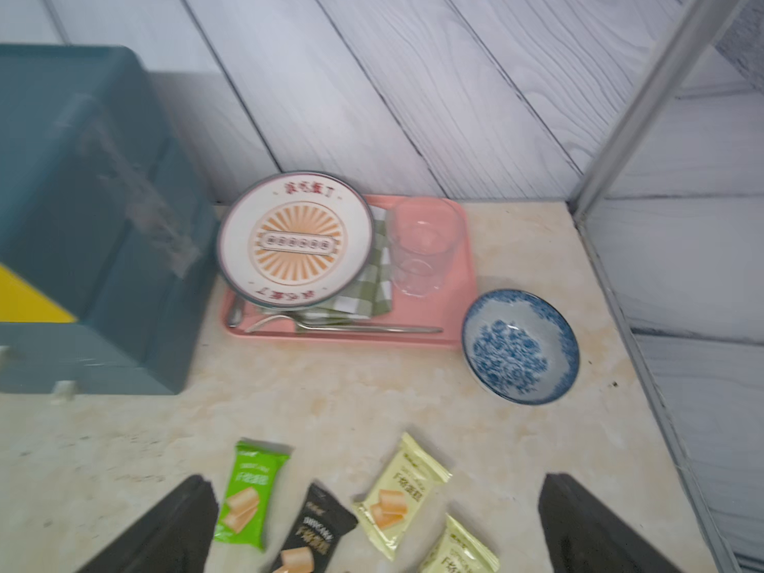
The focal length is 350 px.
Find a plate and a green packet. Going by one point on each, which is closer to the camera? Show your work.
Plate: pixel (296, 232), depth ≈ 45.5 cm
Green packet: pixel (259, 462), depth ≈ 31.9 cm
Depths: 31.9 < 45.5
Closer: green packet
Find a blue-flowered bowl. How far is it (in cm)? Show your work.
Position in the image: (518, 338)
Edge pixels: (497, 394), (543, 300)
Apparent size = √((543 − 497)² + (394 − 300)²) = 105 px
Actual size ≈ 10.6 cm
Depth = focal length × actual size ÷ apparent size = 350 × 10.6 ÷ 105 = 35.3 cm
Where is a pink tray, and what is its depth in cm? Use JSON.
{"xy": [440, 311], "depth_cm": 41.7}
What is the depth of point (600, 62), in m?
0.40
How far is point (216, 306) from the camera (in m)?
0.41
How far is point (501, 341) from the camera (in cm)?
38.8
